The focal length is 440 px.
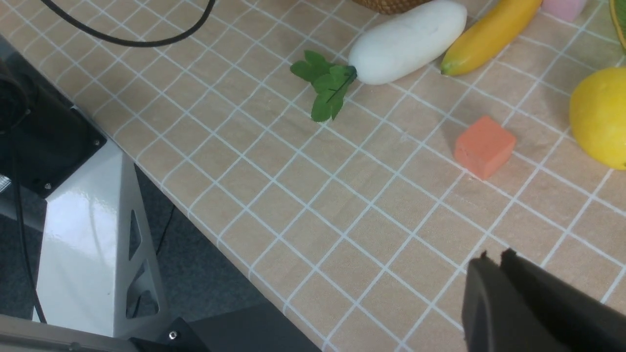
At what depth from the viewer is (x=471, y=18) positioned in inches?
19.15

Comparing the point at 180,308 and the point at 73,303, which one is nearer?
the point at 73,303

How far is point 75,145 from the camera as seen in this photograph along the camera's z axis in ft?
1.629

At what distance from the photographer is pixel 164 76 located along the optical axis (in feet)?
1.796

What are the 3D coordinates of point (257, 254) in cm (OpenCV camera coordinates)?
(-6.2, 6.7, 41.9)

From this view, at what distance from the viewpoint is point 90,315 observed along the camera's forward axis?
1.597 ft

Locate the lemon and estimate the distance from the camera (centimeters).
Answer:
(598, 117), 35.3 centimeters

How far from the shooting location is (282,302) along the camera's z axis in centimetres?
39.6

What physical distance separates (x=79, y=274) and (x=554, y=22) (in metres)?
0.576

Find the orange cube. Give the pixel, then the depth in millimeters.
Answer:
(484, 147), 379 millimeters

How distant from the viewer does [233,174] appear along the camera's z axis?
46.4 cm

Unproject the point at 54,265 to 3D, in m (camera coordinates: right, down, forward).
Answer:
(-0.298, 0.091, 0.496)

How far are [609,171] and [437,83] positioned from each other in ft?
0.576

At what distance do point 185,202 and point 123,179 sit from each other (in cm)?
10.1

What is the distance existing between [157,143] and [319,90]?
0.657ft

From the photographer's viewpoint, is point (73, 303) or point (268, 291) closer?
point (268, 291)

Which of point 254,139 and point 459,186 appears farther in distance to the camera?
point 254,139

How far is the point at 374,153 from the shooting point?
0.440 metres

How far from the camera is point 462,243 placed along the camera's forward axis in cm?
38.4
